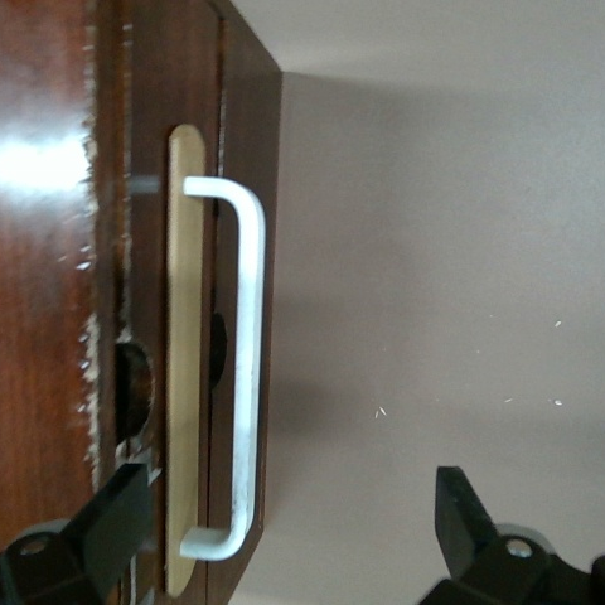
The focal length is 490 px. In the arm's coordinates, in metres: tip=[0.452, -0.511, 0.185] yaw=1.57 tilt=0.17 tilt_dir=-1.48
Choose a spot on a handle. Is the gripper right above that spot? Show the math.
Handle: pixel (206, 542)
Spot straight below the gripper: (354, 365)
Error right in the image: about -0.050 m
Error up in the image: about -0.047 m
Image right, in the arm's axes = (cos(yaw), sin(yaw)) = (cos(1.57), sin(1.57)) = (0.001, 1.000)
Image up, in the arm's axes = (-sin(yaw), cos(yaw)) = (-1.000, 0.001)
Move = error right * image right + error up * image up = -0.050 * (0.001, 1.000) + (-0.047) * (-1.000, 0.001) = (0.047, -0.050) m
Goal = tip + move = (0.452, -0.511) + (0.047, -0.050) = (0.499, -0.561) m
Length of the move = sqrt(0.047^2 + (-0.050)^2) = 0.069 m
Lined up (within 0.02 m)? 0.069 >= 0.02, so no
